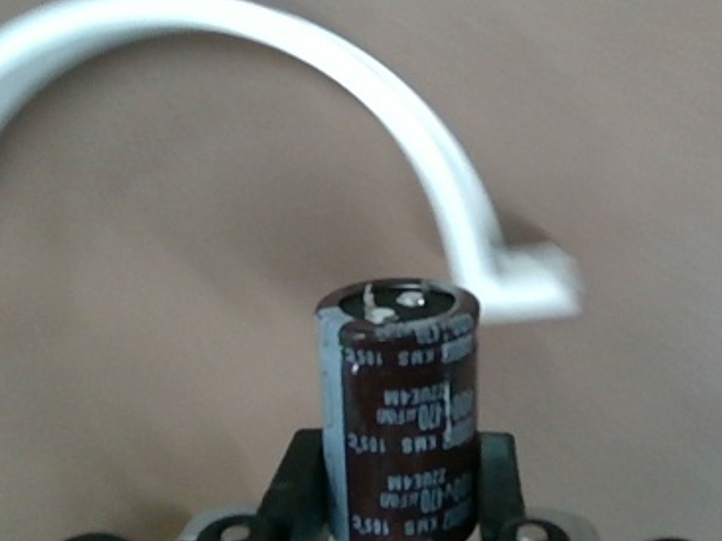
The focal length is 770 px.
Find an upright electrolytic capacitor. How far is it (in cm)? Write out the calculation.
Location: (399, 419)
Endpoints: (324, 422), (476, 422)
Size in the image = 476 - 324 = 152 px
Physical size ~ 2.7 cm
Distance = focal length * physical size / size in the image = 770 * 2.7 / 152 = 13.7 cm
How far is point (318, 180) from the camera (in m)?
0.21
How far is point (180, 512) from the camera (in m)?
0.23
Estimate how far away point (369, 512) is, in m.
0.13
